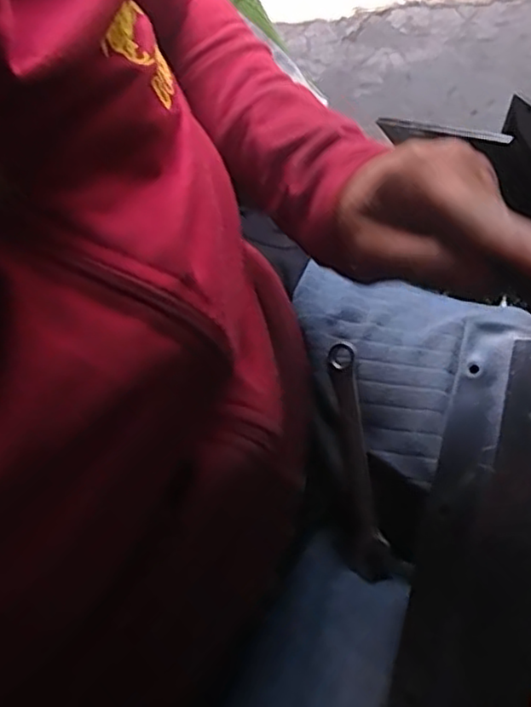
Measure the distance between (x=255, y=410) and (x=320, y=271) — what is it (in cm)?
18.2

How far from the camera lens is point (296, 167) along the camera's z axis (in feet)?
1.044

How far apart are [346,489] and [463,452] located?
7.5cm

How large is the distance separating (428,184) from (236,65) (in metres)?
0.176

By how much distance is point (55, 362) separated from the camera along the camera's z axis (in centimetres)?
21.5

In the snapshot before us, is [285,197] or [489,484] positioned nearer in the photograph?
[285,197]

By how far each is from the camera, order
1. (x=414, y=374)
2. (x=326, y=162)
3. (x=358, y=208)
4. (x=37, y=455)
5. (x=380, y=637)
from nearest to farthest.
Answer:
(x=37, y=455) < (x=358, y=208) < (x=326, y=162) < (x=380, y=637) < (x=414, y=374)

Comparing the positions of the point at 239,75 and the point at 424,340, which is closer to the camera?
the point at 239,75

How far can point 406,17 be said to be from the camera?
1360 mm

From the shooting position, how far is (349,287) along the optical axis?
1.479 ft

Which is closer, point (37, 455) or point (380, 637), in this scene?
point (37, 455)

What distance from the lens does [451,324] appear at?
41.4cm

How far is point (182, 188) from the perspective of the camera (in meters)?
0.252

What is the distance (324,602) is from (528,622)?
10.7 cm

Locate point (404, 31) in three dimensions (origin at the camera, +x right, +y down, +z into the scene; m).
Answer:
(0.295, -0.693, 1.351)

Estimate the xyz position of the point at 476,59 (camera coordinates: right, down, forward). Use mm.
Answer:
(432, -606, 1280)

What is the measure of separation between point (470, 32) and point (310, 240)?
1235mm

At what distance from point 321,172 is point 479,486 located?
18.5 centimetres

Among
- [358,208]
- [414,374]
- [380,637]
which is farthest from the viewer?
[414,374]

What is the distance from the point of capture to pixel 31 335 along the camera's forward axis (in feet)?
0.705

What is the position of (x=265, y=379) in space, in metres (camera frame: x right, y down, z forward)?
(0.001, 0.011, 0.320)

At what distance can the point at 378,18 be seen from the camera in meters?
1.384

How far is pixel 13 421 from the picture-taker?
0.208 meters
